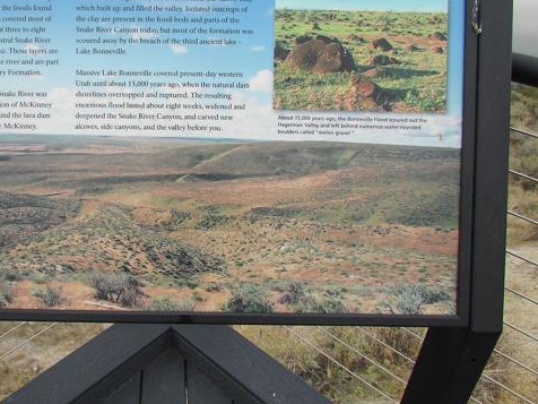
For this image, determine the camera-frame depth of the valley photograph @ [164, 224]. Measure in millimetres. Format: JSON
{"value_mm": 1134}
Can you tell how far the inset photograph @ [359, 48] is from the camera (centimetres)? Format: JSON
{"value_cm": 112.1}
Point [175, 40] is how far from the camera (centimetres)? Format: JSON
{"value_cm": 110.9}
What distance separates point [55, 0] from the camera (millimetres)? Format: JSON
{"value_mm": 1109}
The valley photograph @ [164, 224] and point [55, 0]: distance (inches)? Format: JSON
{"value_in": 14.9}
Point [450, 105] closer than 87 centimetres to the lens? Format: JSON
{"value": false}
